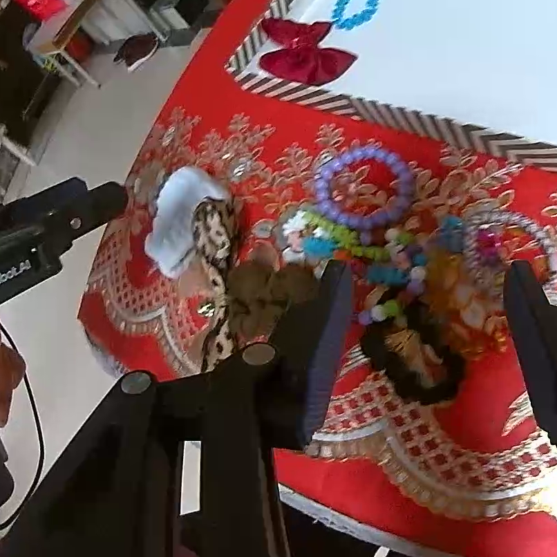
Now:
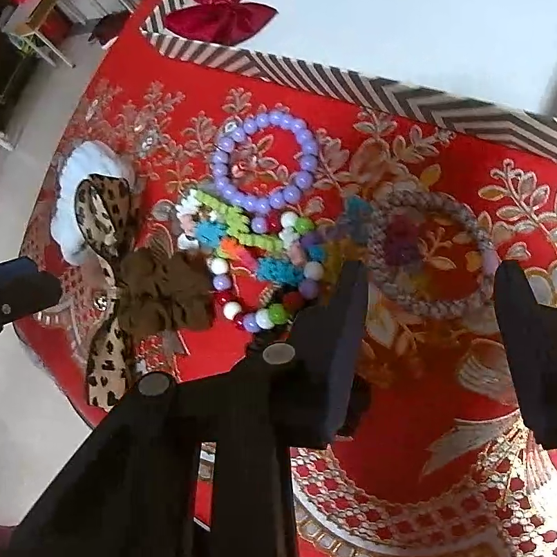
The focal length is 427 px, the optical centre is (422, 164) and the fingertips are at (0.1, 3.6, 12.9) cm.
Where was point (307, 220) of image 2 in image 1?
[408, 235]
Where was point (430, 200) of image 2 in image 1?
[507, 217]
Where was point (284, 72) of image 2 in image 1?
[375, 113]
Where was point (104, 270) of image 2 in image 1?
[212, 281]
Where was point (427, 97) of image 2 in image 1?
[505, 140]
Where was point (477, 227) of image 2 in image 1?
[543, 237]
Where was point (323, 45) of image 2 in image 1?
[403, 90]
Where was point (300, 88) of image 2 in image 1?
[390, 126]
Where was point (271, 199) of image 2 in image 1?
[375, 218]
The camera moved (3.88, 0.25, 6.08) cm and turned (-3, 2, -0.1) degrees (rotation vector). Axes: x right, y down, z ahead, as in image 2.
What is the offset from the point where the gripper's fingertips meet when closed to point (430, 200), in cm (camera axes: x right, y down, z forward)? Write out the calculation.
Match in image 1: (507, 217)
Lens distortion: small
Corrected for the turn = (507, 217) rotated by (3, -2, 0.1) degrees = (491, 194)
Shift in x = 491 - 430 = 61 px
Pixels from centre = 491 - 422 = 69 px
Depth = (focal length * move right - pixels from centre * move ahead) / shift = (427 * 3.88 - 69 * 6.08) / 61 = (1656.76 - 419.52) / 61 = 1237.24 / 61 = 20.3 cm
Right of the camera = (x - centre x) * depth / focal length = (430 - 422) * 20.3 / 427 = 0.4 cm
Down from the camera = (y - centre y) * depth / focal length = (200 - 164) * 20.3 / 427 = 1.7 cm
From the fingertips = (right, down, depth) - fingertips = (0.4, 1.7, 20.3) - (0.1, 3.6, 12.9) = (0.3, -1.9, 7.4) cm
Between the fingers? no
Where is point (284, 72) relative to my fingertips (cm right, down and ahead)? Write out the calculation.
Match in image 1: (375, 113)
Lens distortion: too large to triangulate
Estimated depth: about 22.8 cm
Right of the camera: about -7.8 cm
Down from the camera: about -5.2 cm
From the fingertips = (right, down, depth) - fingertips = (-7.8, -5.2, 22.8) - (0.1, 3.6, 12.9) = (-7.9, -8.8, 9.9) cm
Between the fingers? no
